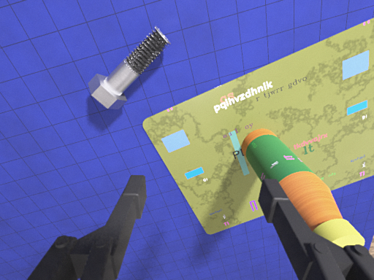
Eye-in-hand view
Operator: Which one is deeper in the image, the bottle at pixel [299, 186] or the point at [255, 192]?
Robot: point at [255, 192]
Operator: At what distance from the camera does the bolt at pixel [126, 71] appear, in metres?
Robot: 0.186
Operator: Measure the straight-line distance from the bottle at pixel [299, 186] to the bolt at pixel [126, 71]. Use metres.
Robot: 0.176
